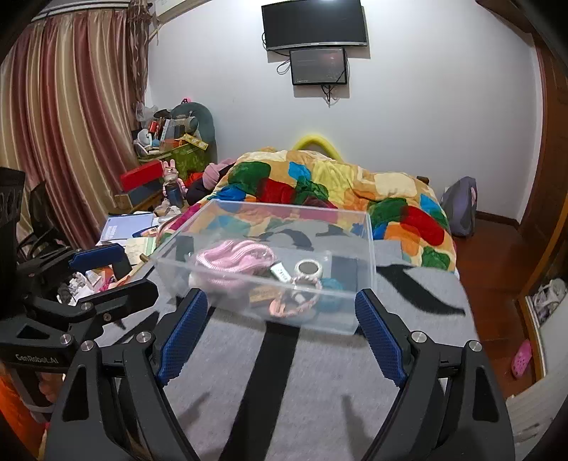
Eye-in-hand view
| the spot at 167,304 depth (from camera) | 0.27 m. |
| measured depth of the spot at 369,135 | 1.43 m. |
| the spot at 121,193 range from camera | 1.04 m. |
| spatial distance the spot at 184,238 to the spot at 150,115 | 2.05 m. |
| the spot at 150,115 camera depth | 1.60 m. |
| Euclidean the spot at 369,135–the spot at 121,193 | 1.73 m. |
